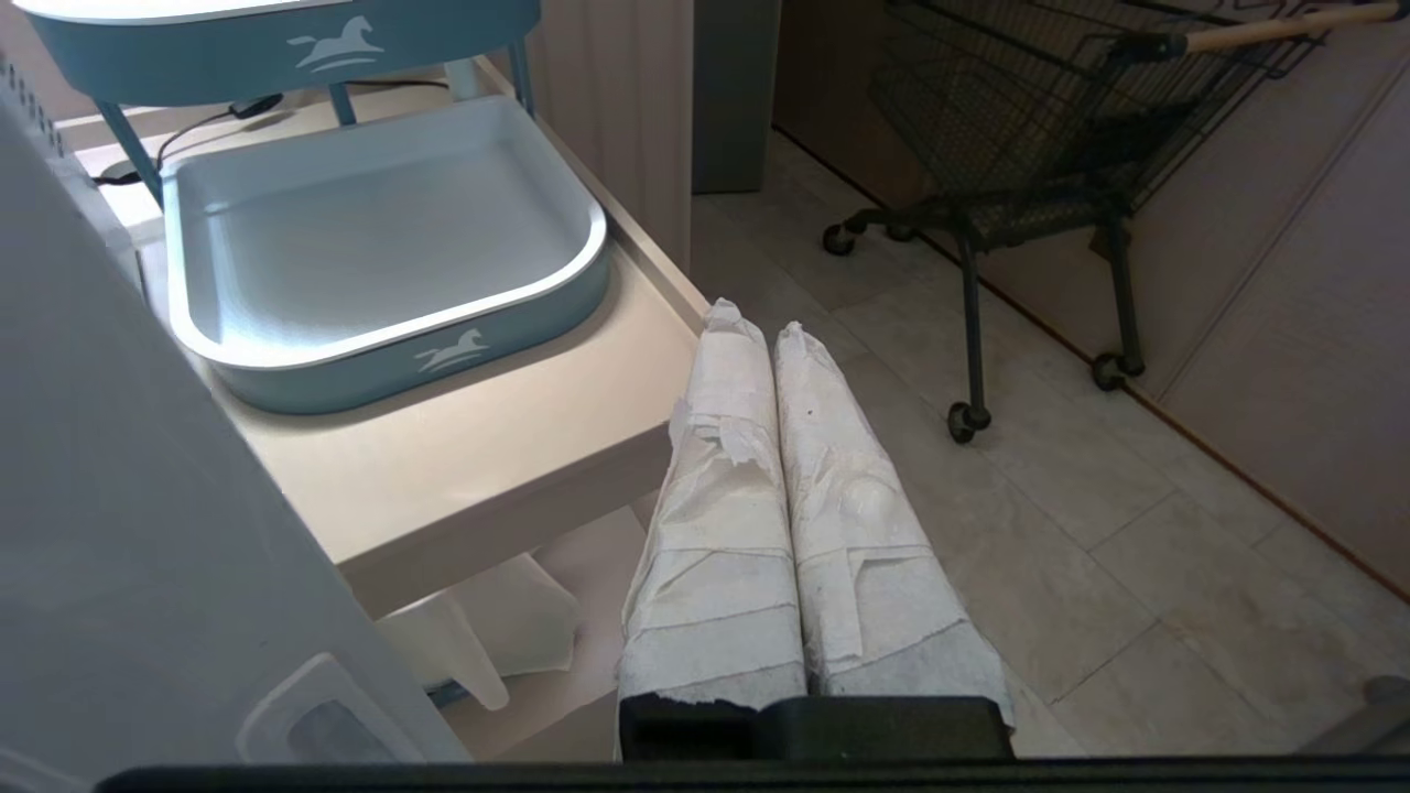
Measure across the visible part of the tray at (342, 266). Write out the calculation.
Real size ≈ 34.5 cm
Endpoints: (171, 302), (603, 214)
Size in pixels = √((603 - 171)² + (302 - 214)²) = 441 px
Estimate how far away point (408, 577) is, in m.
0.528
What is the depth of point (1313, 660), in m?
1.403
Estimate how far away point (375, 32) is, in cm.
48.0
